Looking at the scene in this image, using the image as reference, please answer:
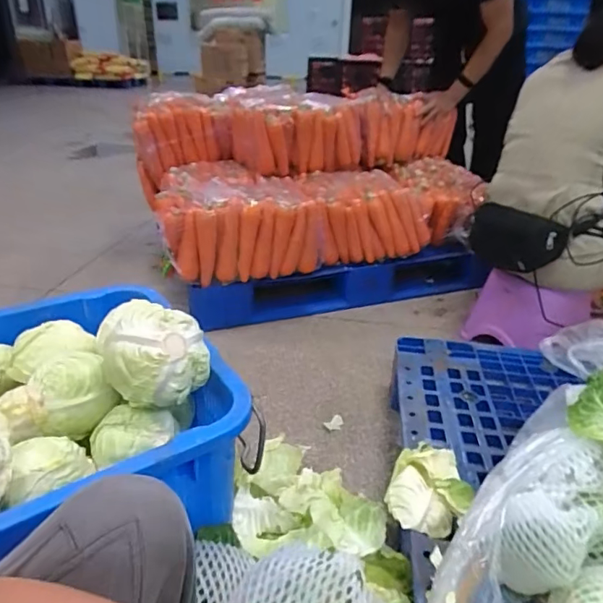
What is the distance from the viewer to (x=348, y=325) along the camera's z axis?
153.1 cm

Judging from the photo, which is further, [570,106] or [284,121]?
[284,121]

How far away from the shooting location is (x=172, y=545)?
353 mm

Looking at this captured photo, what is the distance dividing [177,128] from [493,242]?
3.833 ft

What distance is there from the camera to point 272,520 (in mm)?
795

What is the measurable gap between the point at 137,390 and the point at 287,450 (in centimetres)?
47.9

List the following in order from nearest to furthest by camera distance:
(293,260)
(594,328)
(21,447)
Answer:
(21,447), (594,328), (293,260)

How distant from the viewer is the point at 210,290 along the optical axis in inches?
57.45

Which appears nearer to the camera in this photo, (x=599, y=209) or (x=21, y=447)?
(x=21, y=447)

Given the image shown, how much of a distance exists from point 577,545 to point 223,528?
45.1 centimetres

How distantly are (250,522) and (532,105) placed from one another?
1180 mm

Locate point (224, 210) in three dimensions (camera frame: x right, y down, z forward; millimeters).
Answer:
(-214, -254, 1356)

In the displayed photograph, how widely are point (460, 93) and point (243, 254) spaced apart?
112.8cm

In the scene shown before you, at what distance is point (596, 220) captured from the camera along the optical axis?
1.158m

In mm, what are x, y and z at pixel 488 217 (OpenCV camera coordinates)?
(519, -234, 1355)

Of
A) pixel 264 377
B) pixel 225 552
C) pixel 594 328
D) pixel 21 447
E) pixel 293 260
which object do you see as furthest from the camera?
pixel 293 260

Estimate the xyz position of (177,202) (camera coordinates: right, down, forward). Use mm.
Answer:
(-358, -285, 1406)

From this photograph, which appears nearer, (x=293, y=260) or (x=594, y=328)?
(x=594, y=328)

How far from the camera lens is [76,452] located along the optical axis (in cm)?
60.8

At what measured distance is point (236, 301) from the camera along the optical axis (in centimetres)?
148.7

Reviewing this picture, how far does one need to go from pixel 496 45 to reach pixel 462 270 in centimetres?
83.7

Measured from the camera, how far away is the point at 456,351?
46.07 inches

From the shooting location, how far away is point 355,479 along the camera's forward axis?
0.997 m
